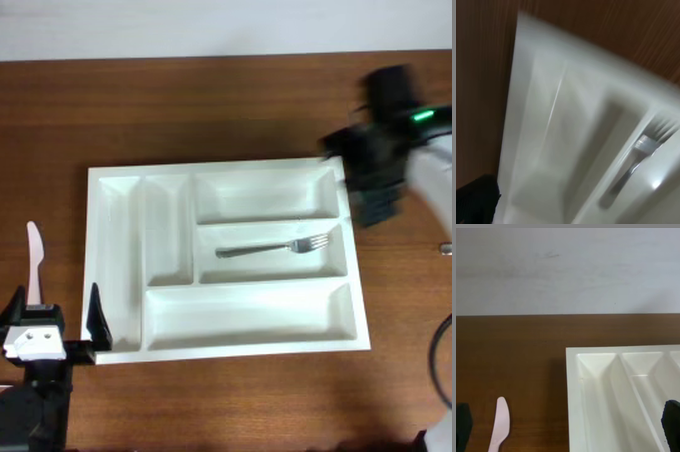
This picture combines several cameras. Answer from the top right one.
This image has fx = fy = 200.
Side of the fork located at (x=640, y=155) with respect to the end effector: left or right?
right

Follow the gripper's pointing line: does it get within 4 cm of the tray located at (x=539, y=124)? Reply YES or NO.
NO

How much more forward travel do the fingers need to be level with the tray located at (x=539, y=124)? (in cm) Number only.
15.0

